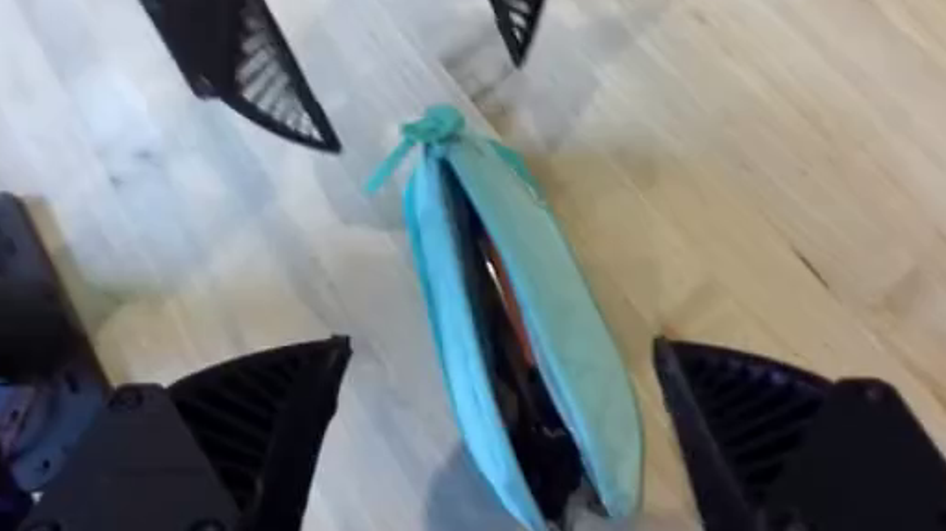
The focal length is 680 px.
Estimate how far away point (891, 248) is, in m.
0.37
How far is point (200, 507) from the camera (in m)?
0.11
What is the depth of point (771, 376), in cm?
15.2
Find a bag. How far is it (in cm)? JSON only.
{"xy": [563, 365], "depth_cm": 29.9}
